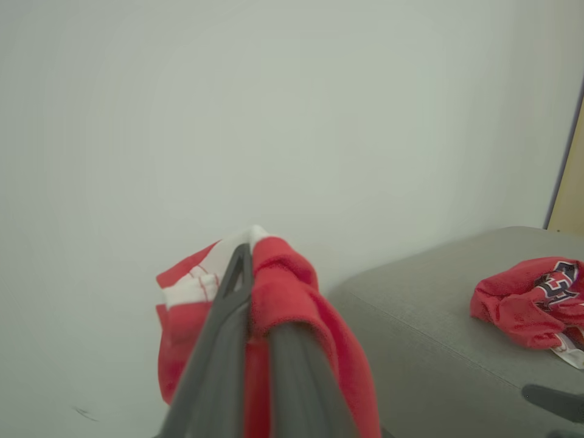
closer to camera: pixel (437, 95) or pixel (388, 341)? Answer in JSON.
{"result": "pixel (388, 341)"}
closer to camera: pixel (89, 186) or pixel (213, 204)? Answer in JSON.
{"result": "pixel (89, 186)"}
How far is pixel (95, 390) from me, looking through this camera (cm)? No need to be exact. Answer in JSON.
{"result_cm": 48}
At what distance from the camera does pixel (238, 157) appear (cm)? No need to be exact. Answer in JSON.
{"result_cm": 53}
